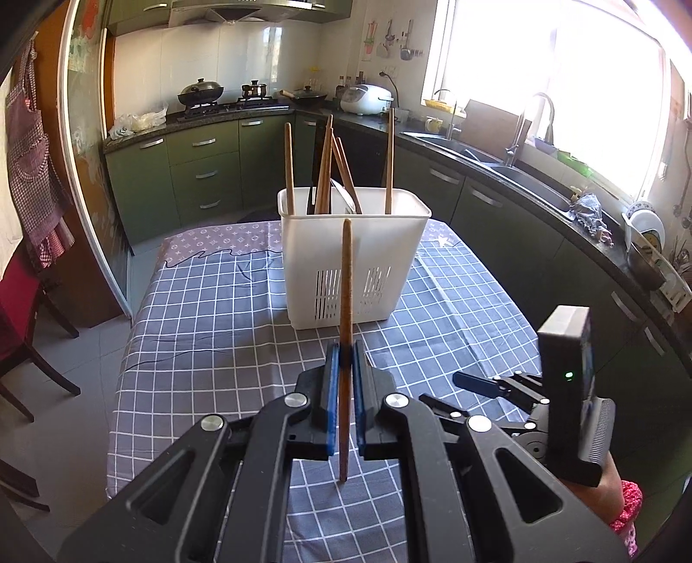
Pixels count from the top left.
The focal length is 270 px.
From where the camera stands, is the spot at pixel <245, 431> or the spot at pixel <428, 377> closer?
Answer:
spot at pixel <245, 431>
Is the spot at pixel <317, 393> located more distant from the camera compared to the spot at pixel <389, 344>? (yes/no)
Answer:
no
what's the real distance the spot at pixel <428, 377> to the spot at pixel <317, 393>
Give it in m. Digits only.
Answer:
0.24
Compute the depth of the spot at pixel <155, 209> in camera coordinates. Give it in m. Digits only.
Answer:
1.34
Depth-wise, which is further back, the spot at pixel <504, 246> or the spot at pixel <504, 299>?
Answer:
spot at pixel <504, 246>
